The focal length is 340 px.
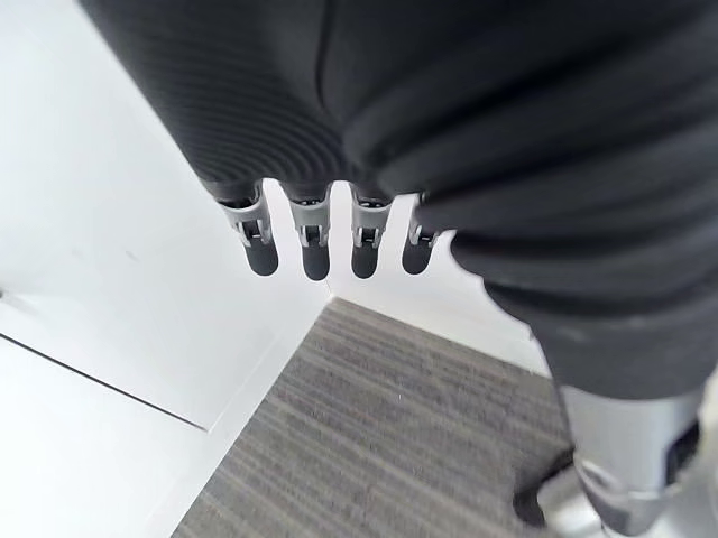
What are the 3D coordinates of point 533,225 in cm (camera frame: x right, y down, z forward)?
(3.1, -1.0, 6.4)

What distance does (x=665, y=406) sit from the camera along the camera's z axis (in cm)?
8.7

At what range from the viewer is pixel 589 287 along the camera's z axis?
6.8cm

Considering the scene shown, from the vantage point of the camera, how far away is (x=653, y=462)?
10.9cm

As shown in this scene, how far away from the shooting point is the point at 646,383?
84 mm

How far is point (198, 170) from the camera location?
3.58 inches

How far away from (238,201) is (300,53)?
6.9 centimetres

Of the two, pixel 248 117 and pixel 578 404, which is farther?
pixel 578 404

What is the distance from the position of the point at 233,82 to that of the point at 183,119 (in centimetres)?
1.8

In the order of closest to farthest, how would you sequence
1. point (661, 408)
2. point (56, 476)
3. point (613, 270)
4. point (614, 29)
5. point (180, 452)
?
point (614, 29), point (613, 270), point (661, 408), point (56, 476), point (180, 452)

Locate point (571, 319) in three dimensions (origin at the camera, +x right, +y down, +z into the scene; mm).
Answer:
(44, 9, 75)

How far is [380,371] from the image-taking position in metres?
0.63

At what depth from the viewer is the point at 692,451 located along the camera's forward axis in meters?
0.11

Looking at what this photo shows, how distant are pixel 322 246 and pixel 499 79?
13.0cm

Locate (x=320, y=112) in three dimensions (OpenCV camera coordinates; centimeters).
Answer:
(-1.0, -3.3, 6.7)

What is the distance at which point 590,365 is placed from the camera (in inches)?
3.32

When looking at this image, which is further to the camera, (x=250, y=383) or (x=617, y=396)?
(x=250, y=383)

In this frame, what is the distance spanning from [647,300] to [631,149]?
1.32 inches

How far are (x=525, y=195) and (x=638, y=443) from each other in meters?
0.09

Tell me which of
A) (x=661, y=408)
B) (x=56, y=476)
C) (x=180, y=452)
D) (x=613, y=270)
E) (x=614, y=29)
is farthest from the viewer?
(x=180, y=452)

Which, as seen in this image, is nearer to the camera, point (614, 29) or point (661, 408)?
point (614, 29)

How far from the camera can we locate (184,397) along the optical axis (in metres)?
0.53

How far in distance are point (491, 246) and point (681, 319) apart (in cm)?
4.1
